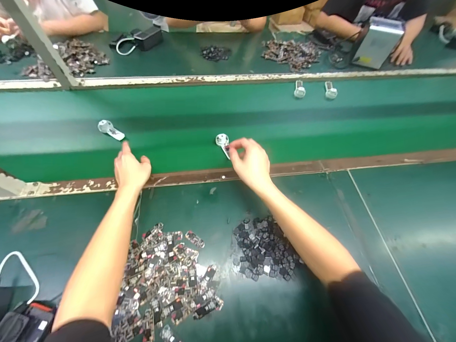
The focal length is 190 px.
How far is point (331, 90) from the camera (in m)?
0.73
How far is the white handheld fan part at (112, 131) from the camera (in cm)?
60.0
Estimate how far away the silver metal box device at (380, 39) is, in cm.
80.6
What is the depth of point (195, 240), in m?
0.44
